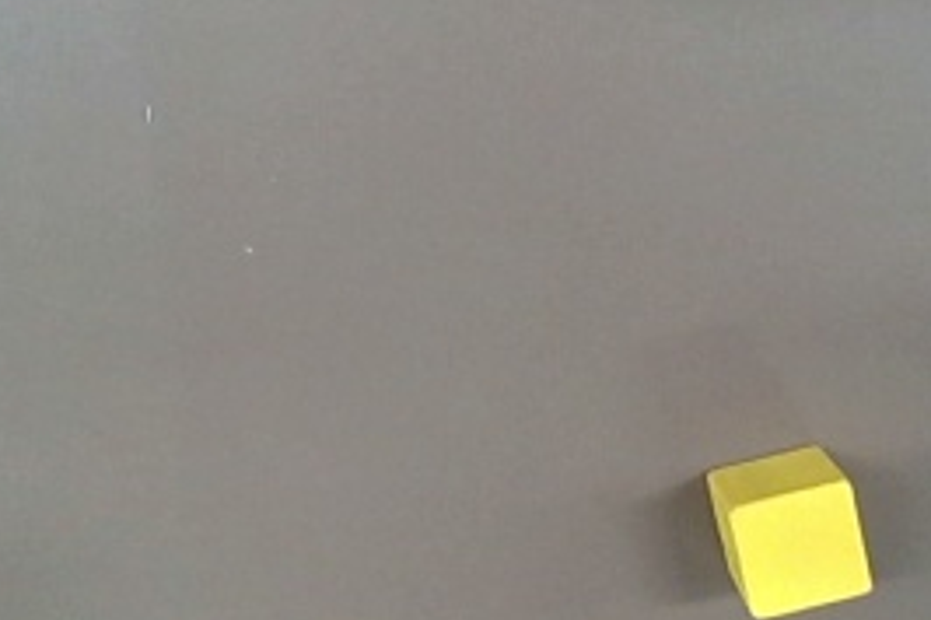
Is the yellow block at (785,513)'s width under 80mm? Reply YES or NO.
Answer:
YES
